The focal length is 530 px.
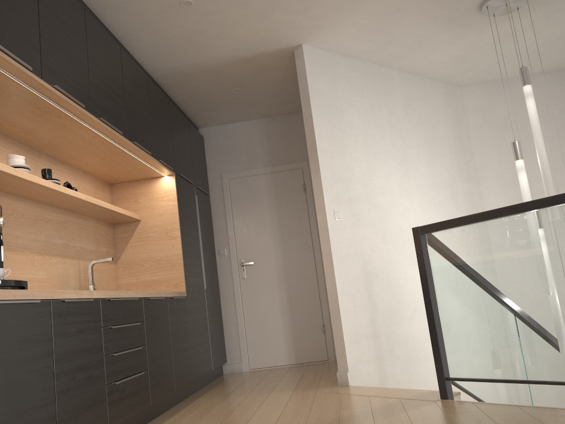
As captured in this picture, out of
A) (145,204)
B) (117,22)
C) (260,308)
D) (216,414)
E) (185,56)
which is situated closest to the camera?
(216,414)

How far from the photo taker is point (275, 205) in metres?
5.80

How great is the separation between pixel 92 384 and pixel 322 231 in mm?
2043

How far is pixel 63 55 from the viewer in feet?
9.57

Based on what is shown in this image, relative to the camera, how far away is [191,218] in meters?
5.01

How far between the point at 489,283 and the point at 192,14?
2.61 meters

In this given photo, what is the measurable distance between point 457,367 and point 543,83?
390 cm

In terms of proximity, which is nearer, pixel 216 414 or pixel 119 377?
pixel 119 377

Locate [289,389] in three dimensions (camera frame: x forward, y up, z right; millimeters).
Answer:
(4085, -1358, 50)

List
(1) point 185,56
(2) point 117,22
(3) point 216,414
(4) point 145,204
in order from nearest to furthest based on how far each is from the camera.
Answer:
(3) point 216,414 → (2) point 117,22 → (1) point 185,56 → (4) point 145,204

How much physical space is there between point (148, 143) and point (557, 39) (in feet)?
12.4

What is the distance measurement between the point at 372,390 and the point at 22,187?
2.58m

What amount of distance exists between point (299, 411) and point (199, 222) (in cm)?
247

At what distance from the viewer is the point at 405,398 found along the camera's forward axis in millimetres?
3207

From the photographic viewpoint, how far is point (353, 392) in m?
3.61

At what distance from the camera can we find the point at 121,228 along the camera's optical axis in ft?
15.3

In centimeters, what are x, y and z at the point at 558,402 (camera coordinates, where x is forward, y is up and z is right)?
(381, -136, 197)

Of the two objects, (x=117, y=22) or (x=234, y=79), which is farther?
(x=234, y=79)

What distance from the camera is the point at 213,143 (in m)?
5.99

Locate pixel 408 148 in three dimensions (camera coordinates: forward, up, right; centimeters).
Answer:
(493, 59, 117)

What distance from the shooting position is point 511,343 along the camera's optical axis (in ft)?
9.05

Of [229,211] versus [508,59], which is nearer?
[508,59]

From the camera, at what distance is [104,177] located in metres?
4.50
